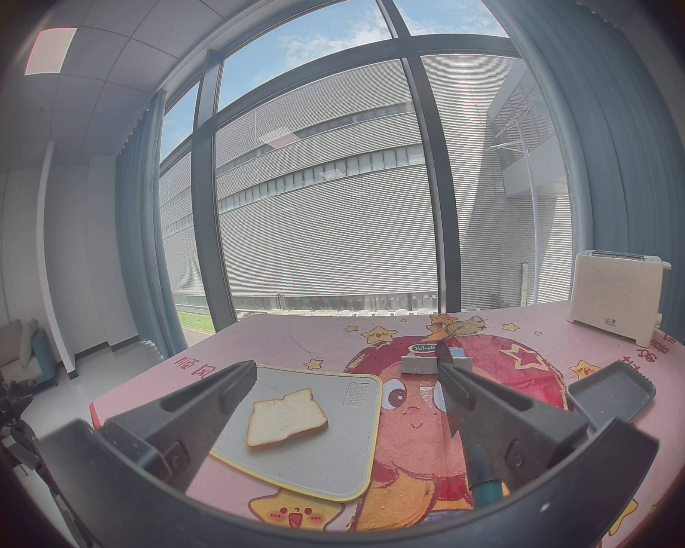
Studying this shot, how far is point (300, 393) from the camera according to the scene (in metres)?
0.23

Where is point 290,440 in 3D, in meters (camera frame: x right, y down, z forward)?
(-0.057, 0.178, 0.169)

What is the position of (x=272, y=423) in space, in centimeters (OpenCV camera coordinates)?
(-8.0, 16.9, 18.3)

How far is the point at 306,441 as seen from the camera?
0.17 m

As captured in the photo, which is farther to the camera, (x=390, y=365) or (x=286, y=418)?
(x=390, y=365)

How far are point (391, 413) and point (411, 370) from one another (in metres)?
0.07

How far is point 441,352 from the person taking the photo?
24.0 centimetres

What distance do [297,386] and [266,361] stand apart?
0.10 metres

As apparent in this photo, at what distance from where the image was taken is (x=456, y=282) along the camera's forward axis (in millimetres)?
551

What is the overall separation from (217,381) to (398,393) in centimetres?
22.8

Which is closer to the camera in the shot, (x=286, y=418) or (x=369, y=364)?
(x=286, y=418)

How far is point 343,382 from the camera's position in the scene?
10.10 inches

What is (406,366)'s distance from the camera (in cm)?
25.8

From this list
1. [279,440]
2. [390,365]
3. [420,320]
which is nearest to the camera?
[279,440]

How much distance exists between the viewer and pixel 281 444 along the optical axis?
0.16 metres

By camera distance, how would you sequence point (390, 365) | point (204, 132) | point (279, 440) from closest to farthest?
point (279, 440)
point (390, 365)
point (204, 132)

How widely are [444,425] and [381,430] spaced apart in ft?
0.23

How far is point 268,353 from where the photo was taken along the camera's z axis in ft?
1.15

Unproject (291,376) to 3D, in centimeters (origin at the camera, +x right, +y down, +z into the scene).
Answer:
(-7.9, 15.8, 27.8)

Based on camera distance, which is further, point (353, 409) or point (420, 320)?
point (420, 320)

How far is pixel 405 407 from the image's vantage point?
0.662ft

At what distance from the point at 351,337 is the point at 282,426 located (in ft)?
0.72

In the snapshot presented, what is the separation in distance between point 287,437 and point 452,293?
1.881 feet
